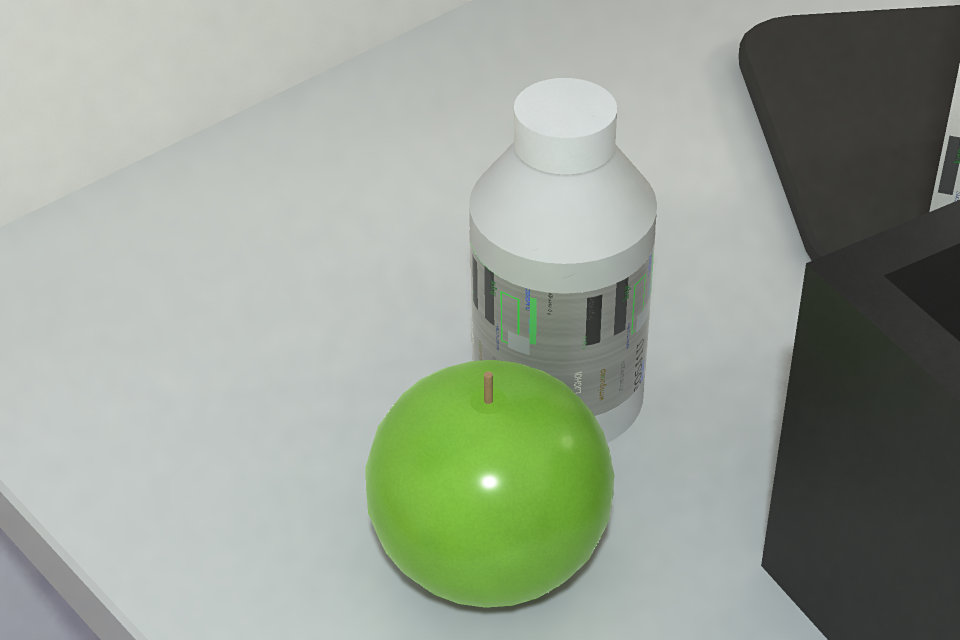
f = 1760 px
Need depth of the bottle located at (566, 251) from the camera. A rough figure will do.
0.51 meters
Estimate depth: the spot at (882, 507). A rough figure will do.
0.46 meters
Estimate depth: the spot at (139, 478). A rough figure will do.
0.56 meters
